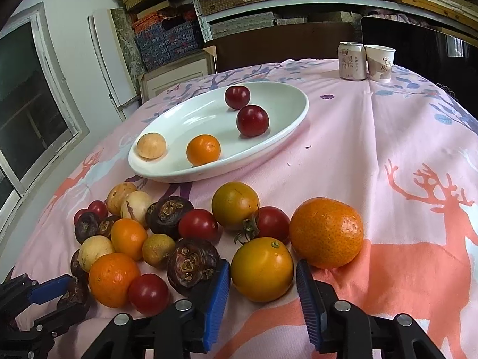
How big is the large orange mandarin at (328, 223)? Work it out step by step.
Actual span ≈ 4.0 cm
Edges: (314, 266), (337, 201)
Span in pixels = √((337 - 314)² + (266 - 201)²) = 69 px
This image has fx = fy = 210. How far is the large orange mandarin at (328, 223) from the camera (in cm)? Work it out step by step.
Depth = focal length × actual span / span in pixels = 210 × 4.0 / 69 = 12.2 cm
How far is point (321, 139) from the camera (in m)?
0.233
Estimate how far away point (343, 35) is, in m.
0.806
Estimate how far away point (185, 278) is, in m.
0.128
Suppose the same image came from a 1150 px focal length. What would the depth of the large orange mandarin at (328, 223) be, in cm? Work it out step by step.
Depth = focal length × actual span / span in pixels = 1150 × 4.0 / 69 = 66.7 cm
